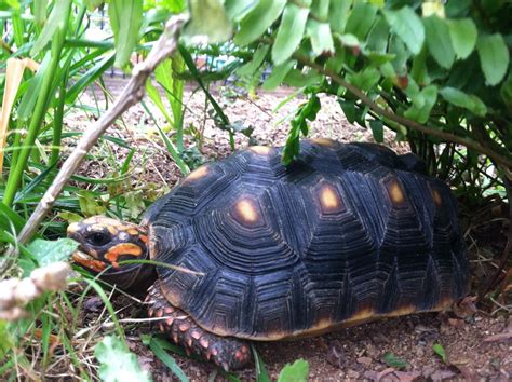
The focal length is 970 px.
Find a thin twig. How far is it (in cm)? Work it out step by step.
Location: (106, 121)
Edge pixels: (19, 242), (184, 15)
Apparent span = sqrt((184 - 19)^2 + (242 - 15)^2) = 281 px
Real span ≈ 21.0 cm
Distance from the camera = focal length * real span / apparent span = 970 * 21.0 / 281 = 72.5 cm
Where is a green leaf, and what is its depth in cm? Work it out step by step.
Location: (290, 32)
Edge pixels: (277, 64), (299, 7)
Apparent span = sqrt((299 - 277)^2 + (64 - 7)^2) = 61 px
Real span ≈ 4.7 cm
Distance from the camera = focal length * real span / apparent span = 970 * 4.7 / 61 = 74.7 cm
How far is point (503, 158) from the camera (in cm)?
90.8
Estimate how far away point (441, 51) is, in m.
0.75
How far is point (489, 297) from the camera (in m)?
1.03
